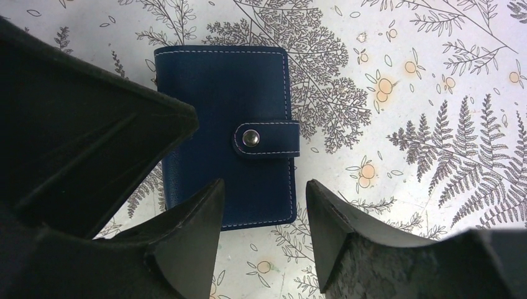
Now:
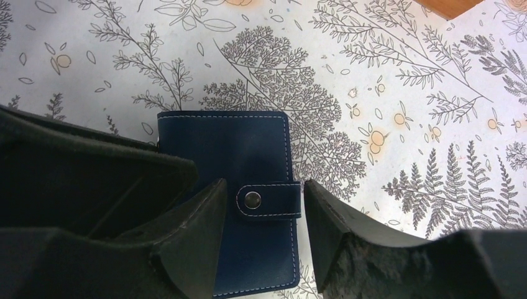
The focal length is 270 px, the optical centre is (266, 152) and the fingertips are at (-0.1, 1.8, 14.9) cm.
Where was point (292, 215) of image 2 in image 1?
[290, 153]
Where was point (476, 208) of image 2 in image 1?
[486, 164]
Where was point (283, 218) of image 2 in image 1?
[281, 156]
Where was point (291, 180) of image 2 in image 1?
[290, 119]
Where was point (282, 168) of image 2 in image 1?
[281, 107]
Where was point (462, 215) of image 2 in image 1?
[470, 171]
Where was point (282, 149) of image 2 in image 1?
[281, 88]
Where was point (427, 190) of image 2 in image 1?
[434, 143]
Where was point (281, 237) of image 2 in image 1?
[279, 175]
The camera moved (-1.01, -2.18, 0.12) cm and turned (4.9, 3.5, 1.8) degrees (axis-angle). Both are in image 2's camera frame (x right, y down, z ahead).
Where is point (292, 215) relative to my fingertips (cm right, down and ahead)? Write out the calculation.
Same point in image 1: (290, 153)
Lens distortion: small
With the camera's turn undone = (290, 153) rotated by (-4.9, -3.5, -1.8) degrees = (274, 176)
Disparity in y = 176 − 215 = -39 px
Pixels from centre = 176 − 152 = 24 px
Depth = (focal length × move down − pixels from centre × move ahead) ÷ disparity = (270 × (-2.18) − 24 × 0.12) ÷ (-39) = (-588.6 − 2.88) ÷ (-39) = -591.48 ÷ (-39) = 15.2 cm
Right of the camera = (x − centre x) × depth ÷ focal length = (292 − 266) × 15.2 ÷ 270 = 1.5 cm
Down from the camera = (y − centre y) × depth ÷ focal length = (215 − 152) × 15.2 ÷ 270 = 3.5 cm
From the fingertips = (right, down, depth) − fingertips = (1.5, 3.5, 15.2) − (-0.1, 1.8, 14.9) = (1.6, 1.7, 0.3) cm
Between the fingers? maybe
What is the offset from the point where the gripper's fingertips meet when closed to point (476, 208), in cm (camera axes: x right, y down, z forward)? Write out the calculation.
Same point in image 1: (486, 164)
Lens distortion: small
With the camera's turn undone = (486, 164) rotated by (-4.9, -3.5, -1.8) degrees = (462, 180)
Disparity in y = 180 − 208 = -28 px
Pixels from centre = 180 − 152 = 28 px
Depth = (focal length × move down − pixels from centre × move ahead) ÷ disparity = (270 × (-2.18) − 28 × 0.12) ÷ (-28) = (-588.6 − 3.36) ÷ (-28) = -591.96 ÷ (-28) = 21.1 cm
Right of the camera ≈ 16.7 cm
Down from the camera ≈ 4.4 cm
From the fingertips = (right, down, depth) − fingertips = (16.7, 4.4, 21.1) − (-0.1, 1.8, 14.9) = (16.8, 2.6, 6.2) cm
Between the fingers? no
